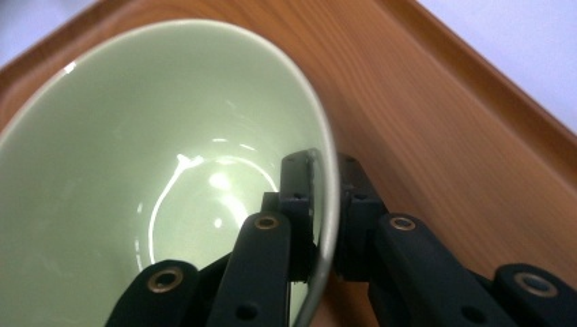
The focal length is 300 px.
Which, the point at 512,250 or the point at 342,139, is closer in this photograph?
the point at 512,250

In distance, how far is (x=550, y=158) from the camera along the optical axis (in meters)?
0.114

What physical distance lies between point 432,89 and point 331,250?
0.335 feet

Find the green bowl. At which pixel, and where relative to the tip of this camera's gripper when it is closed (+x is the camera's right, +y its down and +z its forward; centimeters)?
[136, 150], offset (-9.3, -1.4, 5.1)

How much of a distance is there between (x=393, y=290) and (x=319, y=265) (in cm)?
1.8

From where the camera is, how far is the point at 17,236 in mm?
113

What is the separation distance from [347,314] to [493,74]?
0.382ft

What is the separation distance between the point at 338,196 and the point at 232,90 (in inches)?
3.28

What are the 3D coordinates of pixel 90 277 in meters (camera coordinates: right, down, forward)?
(-0.093, 0.054, 0.139)

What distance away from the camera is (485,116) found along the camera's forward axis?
5.01 inches

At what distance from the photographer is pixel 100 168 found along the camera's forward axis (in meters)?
0.155

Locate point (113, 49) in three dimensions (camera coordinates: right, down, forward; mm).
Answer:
(-71, -46, 120)

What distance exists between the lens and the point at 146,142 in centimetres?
16.4

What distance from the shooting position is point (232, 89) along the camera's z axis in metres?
0.137

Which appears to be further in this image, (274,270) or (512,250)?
(512,250)

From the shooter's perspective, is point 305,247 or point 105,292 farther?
point 105,292

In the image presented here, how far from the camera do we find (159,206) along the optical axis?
16.8cm

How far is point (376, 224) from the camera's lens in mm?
75
